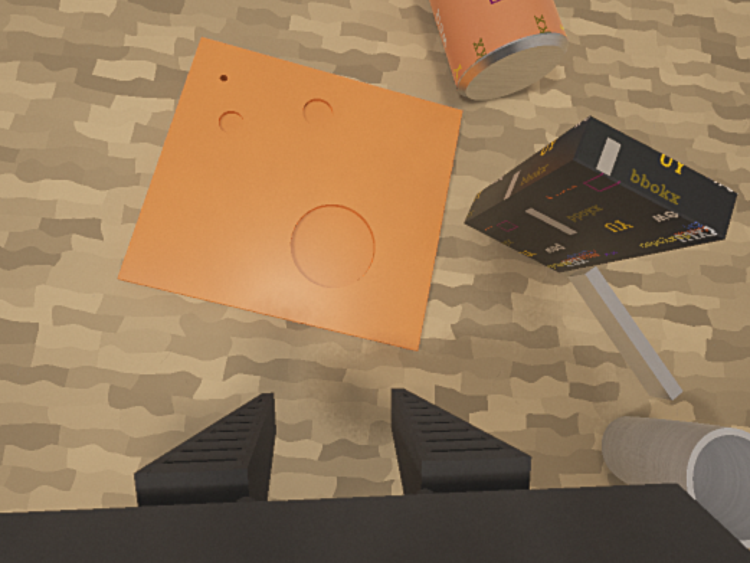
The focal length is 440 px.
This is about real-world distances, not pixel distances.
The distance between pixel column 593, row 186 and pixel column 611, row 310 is 11.9 centimeters.
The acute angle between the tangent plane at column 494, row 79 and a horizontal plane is 90 degrees.
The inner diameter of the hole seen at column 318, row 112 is 1.9 centimeters.
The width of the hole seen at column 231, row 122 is 1.5 centimeters.
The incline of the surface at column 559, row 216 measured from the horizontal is 90 degrees.
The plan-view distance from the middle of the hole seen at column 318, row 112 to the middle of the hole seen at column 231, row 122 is 5.3 centimeters.
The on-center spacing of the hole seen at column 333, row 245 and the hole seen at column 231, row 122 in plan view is 9.7 centimeters.
